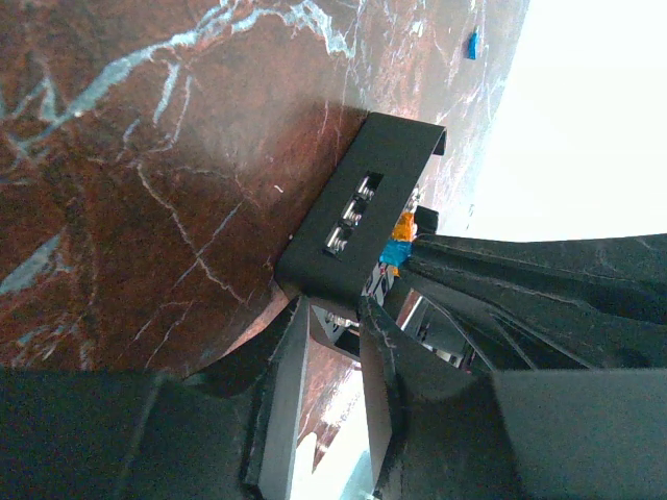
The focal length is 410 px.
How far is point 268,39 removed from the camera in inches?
3.96

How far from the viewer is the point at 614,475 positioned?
0.096ft

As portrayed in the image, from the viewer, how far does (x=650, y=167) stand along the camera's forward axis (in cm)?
59.6

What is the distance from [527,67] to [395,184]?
571 mm

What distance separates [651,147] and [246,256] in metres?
0.69

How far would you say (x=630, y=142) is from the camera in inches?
23.30

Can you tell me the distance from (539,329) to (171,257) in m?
0.10

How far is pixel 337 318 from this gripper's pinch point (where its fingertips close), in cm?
3.3

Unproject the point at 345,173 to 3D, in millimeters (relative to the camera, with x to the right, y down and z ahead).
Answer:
(4, -30, 157)

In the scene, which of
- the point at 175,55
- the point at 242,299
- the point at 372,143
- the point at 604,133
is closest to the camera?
the point at 175,55

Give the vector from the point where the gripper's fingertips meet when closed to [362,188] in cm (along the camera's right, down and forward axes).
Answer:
(1.7, -4.2, 0.4)

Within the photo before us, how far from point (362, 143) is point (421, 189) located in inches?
6.33

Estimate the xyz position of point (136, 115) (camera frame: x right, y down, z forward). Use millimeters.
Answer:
(-37, -25, 75)

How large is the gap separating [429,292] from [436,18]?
0.15m

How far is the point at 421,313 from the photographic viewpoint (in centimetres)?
51.3

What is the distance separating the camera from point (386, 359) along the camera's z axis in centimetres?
8.7

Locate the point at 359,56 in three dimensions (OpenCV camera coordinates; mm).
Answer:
(9, -71, 147)

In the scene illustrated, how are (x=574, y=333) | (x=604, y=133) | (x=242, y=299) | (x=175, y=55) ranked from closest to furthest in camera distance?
1. (x=175, y=55)
2. (x=574, y=333)
3. (x=242, y=299)
4. (x=604, y=133)

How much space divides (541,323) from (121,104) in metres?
0.12

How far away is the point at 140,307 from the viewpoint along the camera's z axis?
0.09m

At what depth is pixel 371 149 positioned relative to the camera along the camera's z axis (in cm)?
16.1

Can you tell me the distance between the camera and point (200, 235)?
4.03 inches

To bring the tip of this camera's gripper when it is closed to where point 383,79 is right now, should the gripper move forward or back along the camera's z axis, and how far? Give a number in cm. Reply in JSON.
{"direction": "forward", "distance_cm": 2.5}

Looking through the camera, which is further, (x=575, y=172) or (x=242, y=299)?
(x=575, y=172)

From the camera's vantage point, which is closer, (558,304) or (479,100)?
(558,304)

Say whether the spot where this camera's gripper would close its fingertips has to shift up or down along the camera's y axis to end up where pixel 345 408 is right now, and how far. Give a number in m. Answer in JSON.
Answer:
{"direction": "down", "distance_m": 0.109}
